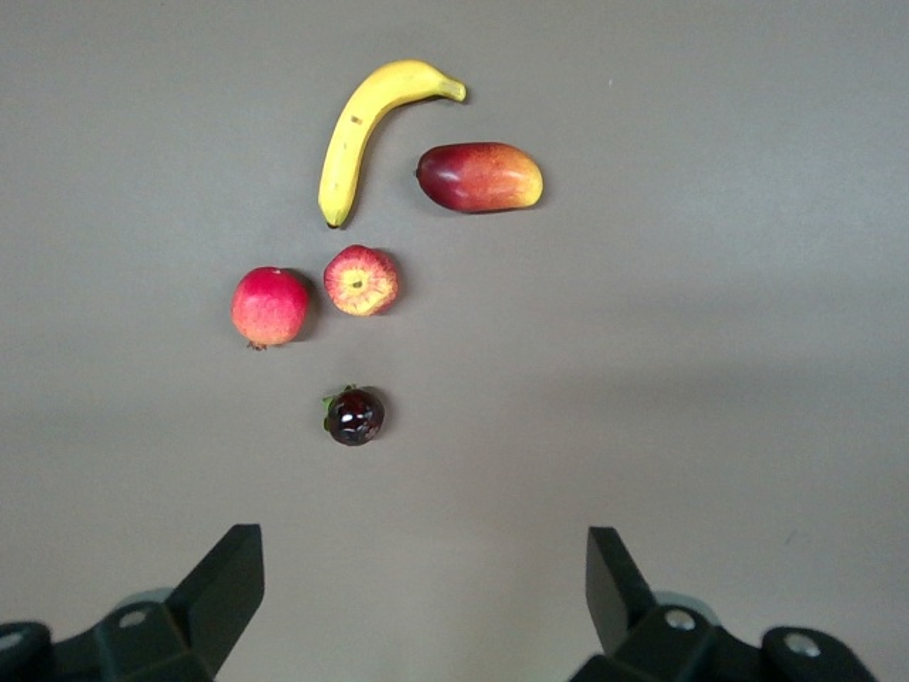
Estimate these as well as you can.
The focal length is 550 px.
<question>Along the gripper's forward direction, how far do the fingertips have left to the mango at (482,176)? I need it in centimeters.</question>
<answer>36.9</answer>
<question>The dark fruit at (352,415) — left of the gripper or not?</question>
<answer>Yes.</answer>
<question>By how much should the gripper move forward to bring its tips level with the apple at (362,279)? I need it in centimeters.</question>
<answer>37.5</answer>
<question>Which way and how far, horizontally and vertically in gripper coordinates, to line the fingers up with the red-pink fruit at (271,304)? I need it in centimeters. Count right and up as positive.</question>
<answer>-17.3, 7.0</answer>
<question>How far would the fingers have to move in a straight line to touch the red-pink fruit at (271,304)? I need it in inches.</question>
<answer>16.6</answer>
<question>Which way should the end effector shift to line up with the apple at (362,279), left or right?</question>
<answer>left</answer>
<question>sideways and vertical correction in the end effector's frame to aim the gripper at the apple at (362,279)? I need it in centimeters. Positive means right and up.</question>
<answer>-8.3, 9.5</answer>
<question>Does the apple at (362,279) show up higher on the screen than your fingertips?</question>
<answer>Yes.</answer>
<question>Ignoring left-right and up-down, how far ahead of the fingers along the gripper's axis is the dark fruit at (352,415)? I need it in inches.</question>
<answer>15.8</answer>
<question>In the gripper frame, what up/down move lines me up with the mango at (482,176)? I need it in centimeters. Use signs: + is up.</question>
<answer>19.0</answer>
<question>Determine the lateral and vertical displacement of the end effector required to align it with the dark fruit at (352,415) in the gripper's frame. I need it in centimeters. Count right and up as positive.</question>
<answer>-10.0, -4.4</answer>
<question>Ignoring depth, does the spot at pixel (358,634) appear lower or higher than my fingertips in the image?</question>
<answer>Lower.</answer>
